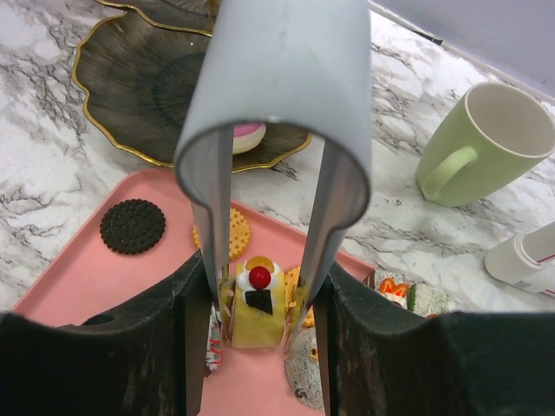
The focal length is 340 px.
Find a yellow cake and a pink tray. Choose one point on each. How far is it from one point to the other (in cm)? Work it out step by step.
Yellow cake: pixel (258, 299), depth ≈ 19.5 cm
Pink tray: pixel (89, 279), depth ≈ 25.4 cm
Gap across the image ≈ 13.1 cm
Depth gap = 25.4 - 19.5 = 5.9 cm
Distance = √(gap across the image² + depth gap²) = √(13.1² + 5.9²) = 14.4 cm
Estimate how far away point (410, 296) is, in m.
0.254
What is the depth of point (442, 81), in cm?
44.5
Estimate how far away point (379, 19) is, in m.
0.487
